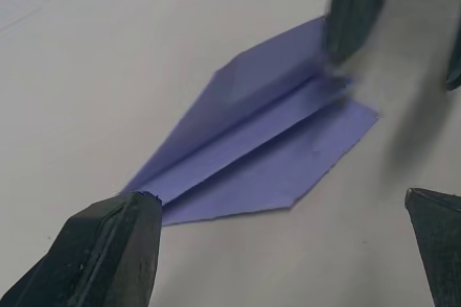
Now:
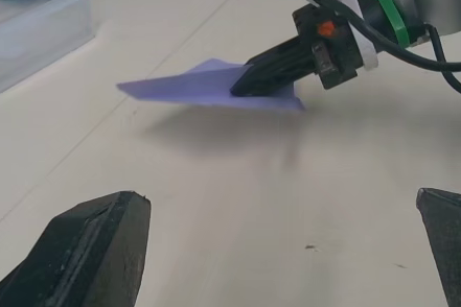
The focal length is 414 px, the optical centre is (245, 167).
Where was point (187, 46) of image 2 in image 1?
out of view
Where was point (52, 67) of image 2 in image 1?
out of view
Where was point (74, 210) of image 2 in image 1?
on the gripper
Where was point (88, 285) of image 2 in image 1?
on the gripper
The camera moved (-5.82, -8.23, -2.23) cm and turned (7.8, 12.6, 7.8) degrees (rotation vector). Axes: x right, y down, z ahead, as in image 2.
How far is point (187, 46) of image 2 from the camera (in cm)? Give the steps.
Same point in image 1: out of view, so can't triangulate
Estimated depth ≈ 49.7 cm
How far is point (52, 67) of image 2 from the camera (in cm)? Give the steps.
Same point in image 1: out of view, so can't triangulate
Estimated depth ≈ 48.0 cm
